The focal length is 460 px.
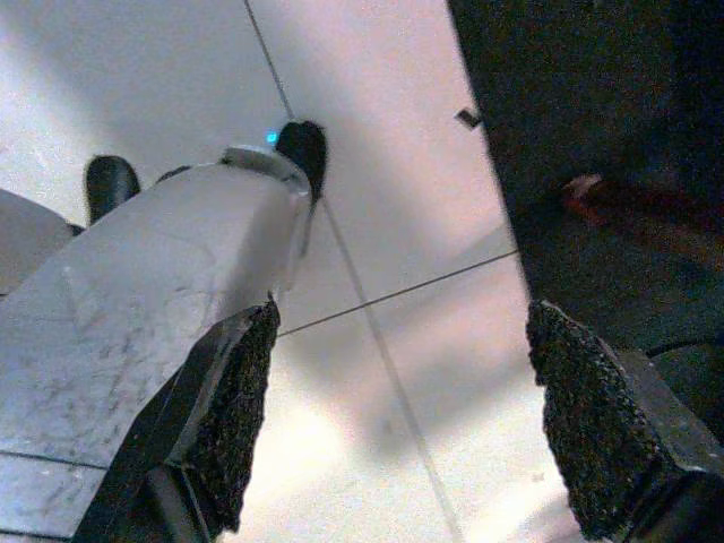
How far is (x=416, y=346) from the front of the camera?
70.7 cm

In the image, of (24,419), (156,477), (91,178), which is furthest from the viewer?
(91,178)

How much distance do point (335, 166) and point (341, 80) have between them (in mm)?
109

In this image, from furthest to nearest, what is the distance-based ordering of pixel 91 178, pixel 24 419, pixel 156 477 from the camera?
pixel 91 178 > pixel 24 419 > pixel 156 477

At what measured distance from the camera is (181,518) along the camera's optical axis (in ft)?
0.235

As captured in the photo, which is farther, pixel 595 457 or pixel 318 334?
pixel 318 334

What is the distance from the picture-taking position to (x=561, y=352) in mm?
97

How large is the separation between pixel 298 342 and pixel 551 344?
614 millimetres

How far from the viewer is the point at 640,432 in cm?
7.2

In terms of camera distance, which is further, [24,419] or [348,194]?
[348,194]

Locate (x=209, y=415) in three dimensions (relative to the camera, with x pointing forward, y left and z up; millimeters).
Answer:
(75, 25, -25)

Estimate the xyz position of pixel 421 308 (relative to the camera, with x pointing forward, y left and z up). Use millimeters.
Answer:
(687, -88, -64)

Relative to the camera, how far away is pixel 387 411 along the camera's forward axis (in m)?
0.735

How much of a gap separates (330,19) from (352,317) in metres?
0.401

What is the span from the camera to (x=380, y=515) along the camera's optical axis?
786mm

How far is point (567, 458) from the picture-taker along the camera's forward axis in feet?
0.308

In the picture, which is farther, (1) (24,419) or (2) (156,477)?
(1) (24,419)

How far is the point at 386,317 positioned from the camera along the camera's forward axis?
0.687m

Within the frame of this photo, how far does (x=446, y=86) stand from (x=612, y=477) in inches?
23.20

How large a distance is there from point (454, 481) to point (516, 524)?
6.17 inches

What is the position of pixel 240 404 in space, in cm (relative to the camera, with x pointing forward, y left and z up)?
(8.8, 2.3, -2.7)

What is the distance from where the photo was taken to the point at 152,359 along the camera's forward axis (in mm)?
112

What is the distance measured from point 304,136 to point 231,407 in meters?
0.543
